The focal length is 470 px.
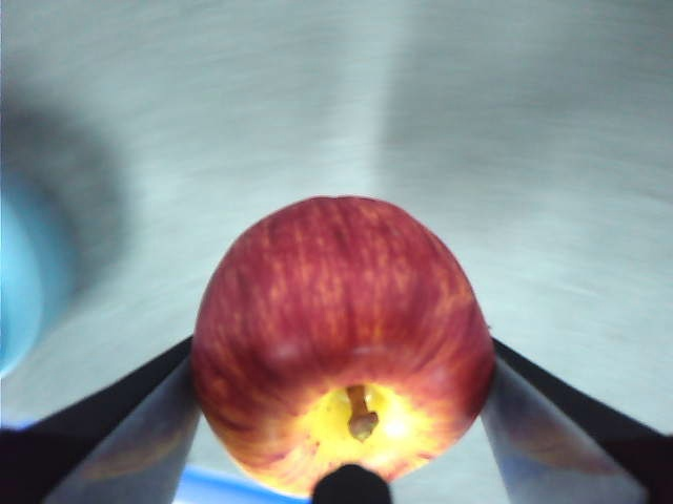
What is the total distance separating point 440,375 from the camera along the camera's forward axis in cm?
9.5

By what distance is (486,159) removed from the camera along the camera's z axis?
0.720 feet

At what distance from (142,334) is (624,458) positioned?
0.25 metres

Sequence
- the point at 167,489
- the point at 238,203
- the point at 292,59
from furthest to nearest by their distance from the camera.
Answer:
the point at 238,203, the point at 292,59, the point at 167,489

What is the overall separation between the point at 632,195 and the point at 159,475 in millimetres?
215

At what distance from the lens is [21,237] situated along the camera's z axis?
21.8 centimetres

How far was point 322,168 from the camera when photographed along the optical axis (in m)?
0.23

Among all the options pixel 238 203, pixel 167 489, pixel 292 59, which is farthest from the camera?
pixel 238 203

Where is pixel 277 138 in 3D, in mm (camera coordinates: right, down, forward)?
(-33, -55, 232)

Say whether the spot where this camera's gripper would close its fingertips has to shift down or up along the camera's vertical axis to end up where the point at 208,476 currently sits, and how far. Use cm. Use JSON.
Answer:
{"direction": "down", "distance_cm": 11.0}

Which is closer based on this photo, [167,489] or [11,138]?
[167,489]

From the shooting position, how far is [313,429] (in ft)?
0.33

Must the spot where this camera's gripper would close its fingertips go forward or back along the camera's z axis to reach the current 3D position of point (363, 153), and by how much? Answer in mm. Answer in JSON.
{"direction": "forward", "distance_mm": 94}

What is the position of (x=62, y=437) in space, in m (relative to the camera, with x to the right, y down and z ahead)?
(-0.041, 0.028, 0.070)

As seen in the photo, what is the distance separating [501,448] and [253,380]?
2.45 inches

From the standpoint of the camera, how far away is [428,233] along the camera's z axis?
0.11 m

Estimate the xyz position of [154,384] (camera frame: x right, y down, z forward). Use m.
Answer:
(-0.038, 0.027, 0.095)

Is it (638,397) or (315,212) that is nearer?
(315,212)

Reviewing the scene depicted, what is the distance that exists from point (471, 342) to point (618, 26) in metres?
0.17

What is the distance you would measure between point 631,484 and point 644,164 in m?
0.18

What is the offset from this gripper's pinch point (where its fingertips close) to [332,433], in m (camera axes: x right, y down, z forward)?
(-0.003, 0.014, -0.030)

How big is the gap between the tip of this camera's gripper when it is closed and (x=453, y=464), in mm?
165

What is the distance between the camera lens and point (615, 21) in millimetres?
199

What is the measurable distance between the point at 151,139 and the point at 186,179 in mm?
26

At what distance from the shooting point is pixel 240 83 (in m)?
0.23

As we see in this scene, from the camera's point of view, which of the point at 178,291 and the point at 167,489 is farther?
the point at 178,291

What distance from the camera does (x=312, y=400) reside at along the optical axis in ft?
0.30
